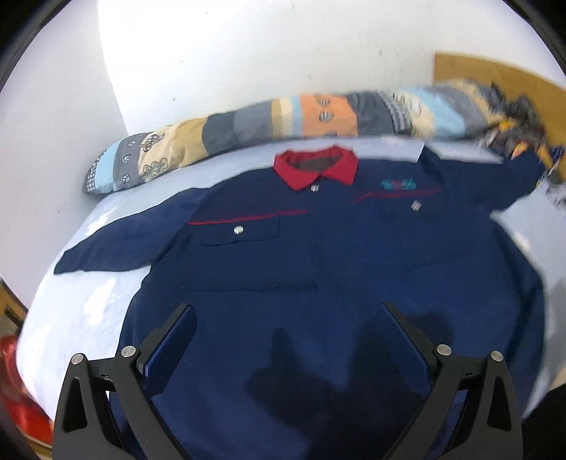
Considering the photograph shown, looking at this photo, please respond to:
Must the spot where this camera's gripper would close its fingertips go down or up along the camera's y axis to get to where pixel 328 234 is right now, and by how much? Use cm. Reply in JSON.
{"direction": "up", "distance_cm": 4.3}

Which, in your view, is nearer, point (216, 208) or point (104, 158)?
point (216, 208)

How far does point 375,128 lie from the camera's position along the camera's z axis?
1.881ft

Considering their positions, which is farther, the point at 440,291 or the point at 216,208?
the point at 216,208

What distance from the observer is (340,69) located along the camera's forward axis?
0.872 metres

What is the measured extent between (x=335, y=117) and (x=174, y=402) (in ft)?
2.317

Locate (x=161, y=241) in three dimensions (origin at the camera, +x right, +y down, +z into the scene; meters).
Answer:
(-0.189, 0.001, 0.304)

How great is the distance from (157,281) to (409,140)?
0.719m

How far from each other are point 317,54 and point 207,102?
0.611m

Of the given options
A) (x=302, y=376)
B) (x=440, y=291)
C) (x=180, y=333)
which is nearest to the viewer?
(x=180, y=333)

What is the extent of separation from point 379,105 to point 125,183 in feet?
2.813

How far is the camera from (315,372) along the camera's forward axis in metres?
0.161

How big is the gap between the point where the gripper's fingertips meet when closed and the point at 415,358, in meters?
0.083

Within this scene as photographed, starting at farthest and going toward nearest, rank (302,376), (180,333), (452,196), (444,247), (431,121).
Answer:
(431,121) → (452,196) → (444,247) → (302,376) → (180,333)

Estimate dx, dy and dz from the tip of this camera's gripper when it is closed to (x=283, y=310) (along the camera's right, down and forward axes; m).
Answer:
(-0.001, 0.033, 0.078)

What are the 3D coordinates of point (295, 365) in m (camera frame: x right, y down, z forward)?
(0.009, 0.105, 0.167)

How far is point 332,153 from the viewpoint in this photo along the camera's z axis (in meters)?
0.443

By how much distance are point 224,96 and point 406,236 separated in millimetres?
1076

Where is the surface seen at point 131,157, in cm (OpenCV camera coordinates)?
(-51.7, -28.1, 57.9)

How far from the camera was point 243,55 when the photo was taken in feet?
2.556

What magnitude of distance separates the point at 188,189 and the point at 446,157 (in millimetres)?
653

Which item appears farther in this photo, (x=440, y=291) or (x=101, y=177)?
(x=101, y=177)

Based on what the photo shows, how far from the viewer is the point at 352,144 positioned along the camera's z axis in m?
0.538

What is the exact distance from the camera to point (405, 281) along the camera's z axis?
21.2 cm

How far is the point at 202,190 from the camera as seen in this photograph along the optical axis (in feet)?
1.337

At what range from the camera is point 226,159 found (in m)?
0.543

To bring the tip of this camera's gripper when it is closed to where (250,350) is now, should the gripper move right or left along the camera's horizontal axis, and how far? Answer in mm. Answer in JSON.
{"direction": "left", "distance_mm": 30}
